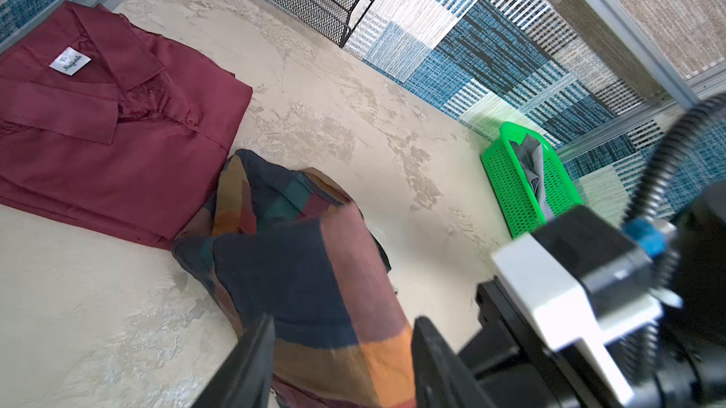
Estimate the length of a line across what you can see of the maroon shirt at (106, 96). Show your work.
Actual size ≈ 24.1 cm
Edge pixels: (57, 220), (135, 27)
Size in the image = sqrt((135 - 57)^2 + (220 - 27)^2) = 208 px
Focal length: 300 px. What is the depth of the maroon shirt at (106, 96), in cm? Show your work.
Depth = focal length * actual size / size in the image = 300 * 24.1 / 208 = 34.8 cm
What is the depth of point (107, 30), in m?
0.366
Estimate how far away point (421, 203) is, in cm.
59.7
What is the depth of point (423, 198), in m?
0.609
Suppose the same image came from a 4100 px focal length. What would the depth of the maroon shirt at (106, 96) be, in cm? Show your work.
Depth = focal length * actual size / size in the image = 4100 * 24.1 / 208 = 475.0 cm
